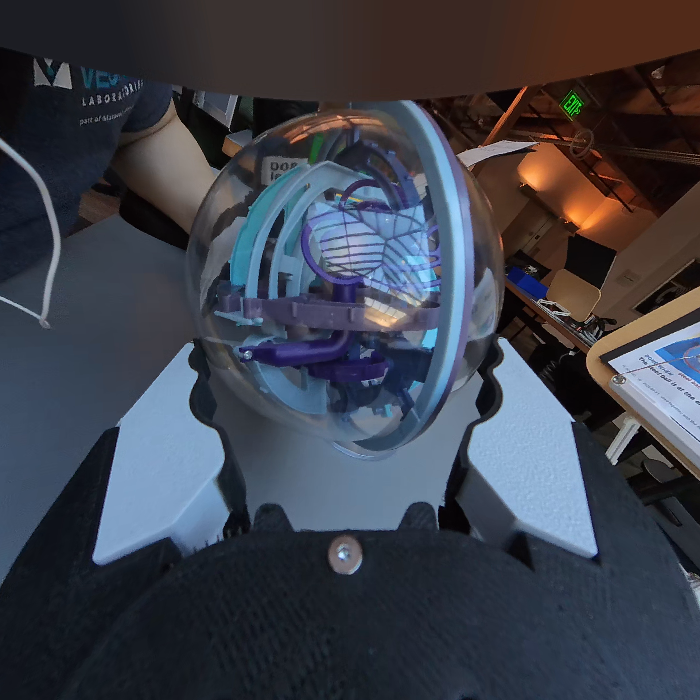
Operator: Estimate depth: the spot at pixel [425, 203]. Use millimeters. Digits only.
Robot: 93
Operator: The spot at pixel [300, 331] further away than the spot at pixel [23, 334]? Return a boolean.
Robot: false
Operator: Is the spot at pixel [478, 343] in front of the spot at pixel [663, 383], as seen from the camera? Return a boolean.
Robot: true
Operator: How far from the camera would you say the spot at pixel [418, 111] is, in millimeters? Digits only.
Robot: 94
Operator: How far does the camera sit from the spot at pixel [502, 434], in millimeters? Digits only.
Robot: 77
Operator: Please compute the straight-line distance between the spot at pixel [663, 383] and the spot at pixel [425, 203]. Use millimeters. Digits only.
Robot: 418
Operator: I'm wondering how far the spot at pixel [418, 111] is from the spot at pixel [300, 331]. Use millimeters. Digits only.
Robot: 81
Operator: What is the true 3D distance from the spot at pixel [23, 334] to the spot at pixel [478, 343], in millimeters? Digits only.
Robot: 273
